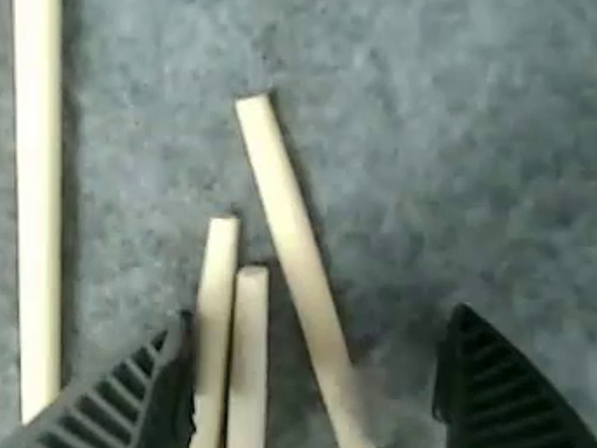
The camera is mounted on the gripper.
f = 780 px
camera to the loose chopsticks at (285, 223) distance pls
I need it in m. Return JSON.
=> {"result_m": 0.114}
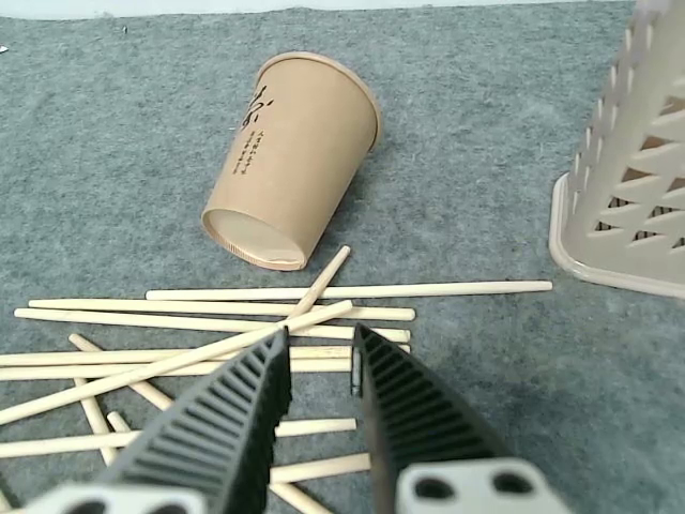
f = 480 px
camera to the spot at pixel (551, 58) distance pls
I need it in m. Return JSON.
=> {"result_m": 0.303}
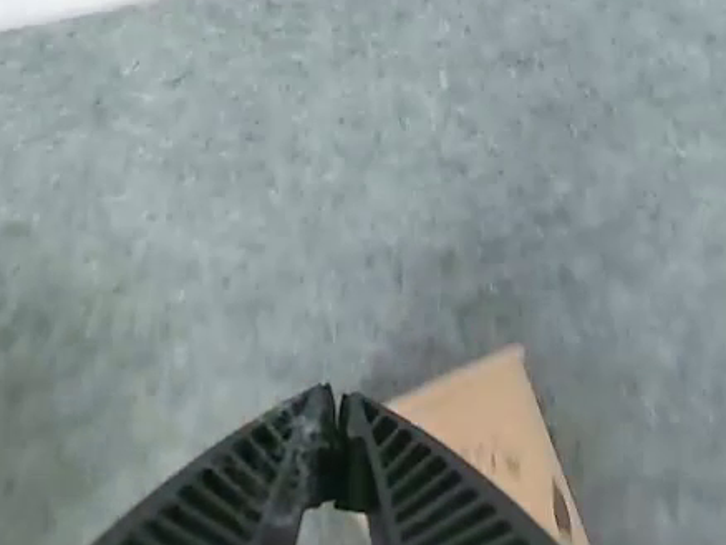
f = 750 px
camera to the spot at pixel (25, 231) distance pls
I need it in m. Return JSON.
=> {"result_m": 0.307}
